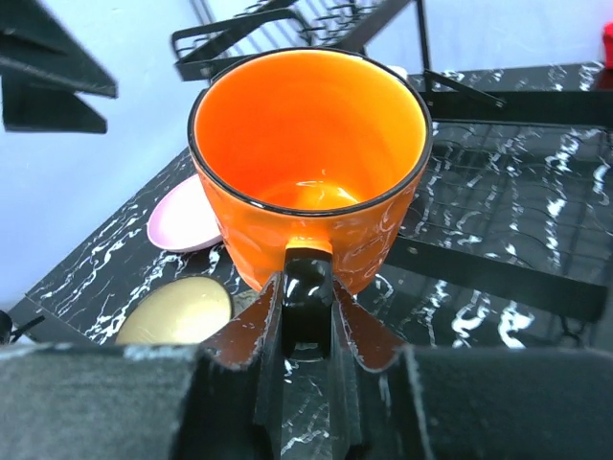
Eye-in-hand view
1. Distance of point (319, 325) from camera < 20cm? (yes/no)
yes
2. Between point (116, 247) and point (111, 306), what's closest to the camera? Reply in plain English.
That would be point (111, 306).
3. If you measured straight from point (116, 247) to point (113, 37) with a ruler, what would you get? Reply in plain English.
I'd say 42.7cm.
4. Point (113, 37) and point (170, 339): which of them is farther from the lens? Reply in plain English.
I'd go with point (113, 37).
